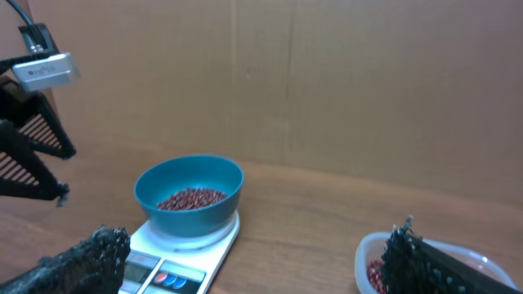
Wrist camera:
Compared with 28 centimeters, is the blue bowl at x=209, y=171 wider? no
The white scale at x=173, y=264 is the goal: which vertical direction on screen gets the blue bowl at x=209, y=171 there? down
